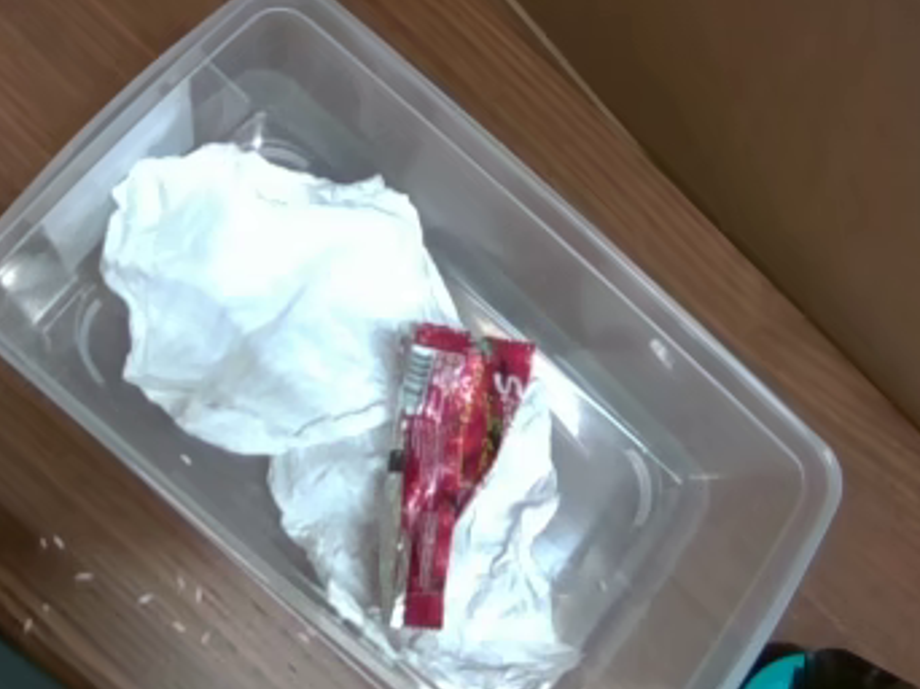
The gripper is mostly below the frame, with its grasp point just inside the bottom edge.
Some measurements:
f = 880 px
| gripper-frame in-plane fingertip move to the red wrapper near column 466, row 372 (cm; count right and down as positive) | [4.0, 10.3] |
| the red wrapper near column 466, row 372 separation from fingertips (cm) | 30.8 |
